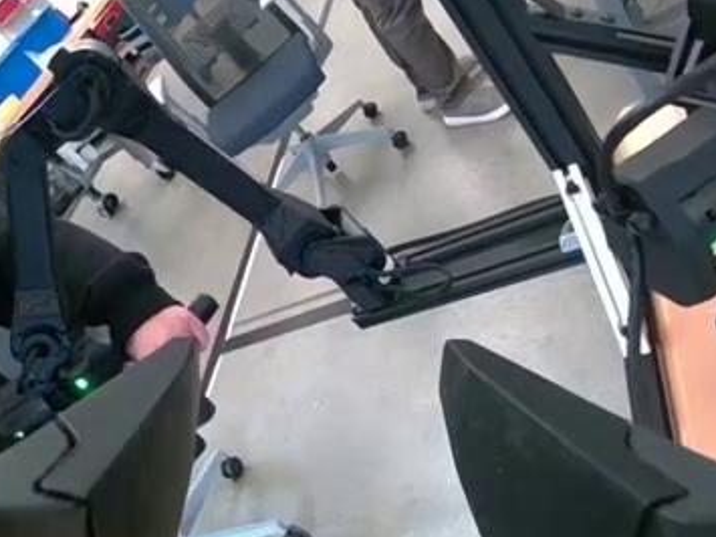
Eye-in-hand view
Input: How far is the surface at (267, 130) from where the picture was taken in metres? Answer in a sentence.
Output: From the look of it, the surface at (267, 130) is 2.41 metres from the camera.
Input: How far is the surface at (606, 319) from where the picture was taken in metres? Answer in a sentence.
Output: From the look of it, the surface at (606, 319) is 1.58 metres from the camera.
Input: How far is the surface at (362, 483) from where the picture was taken in metres? Answer in a sentence.
Output: From the look of it, the surface at (362, 483) is 1.69 metres from the camera.
Input: How far is the surface at (495, 344) from where the picture was taken in metres? Answer in a sentence.
Output: From the look of it, the surface at (495, 344) is 1.73 metres from the camera.
Input: How far is the surface at (212, 63) from where the picture was taken in metres? Answer in a sentence.
Output: From the look of it, the surface at (212, 63) is 2.68 metres from the camera.
